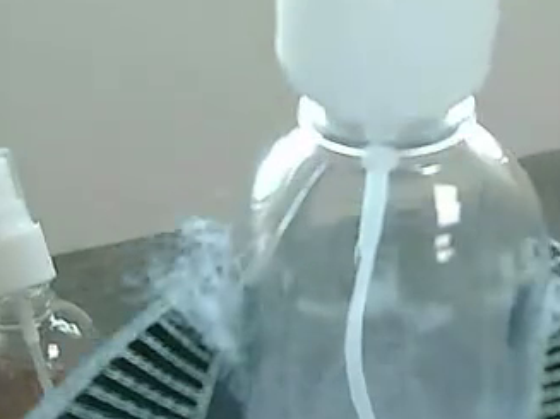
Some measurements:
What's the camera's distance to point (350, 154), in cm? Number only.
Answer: 9
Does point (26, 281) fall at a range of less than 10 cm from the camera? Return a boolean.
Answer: False
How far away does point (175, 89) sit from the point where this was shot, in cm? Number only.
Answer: 46
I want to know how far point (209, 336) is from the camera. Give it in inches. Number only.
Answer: 4
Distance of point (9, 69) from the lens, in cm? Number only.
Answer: 43
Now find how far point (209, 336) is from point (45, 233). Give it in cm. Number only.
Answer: 39
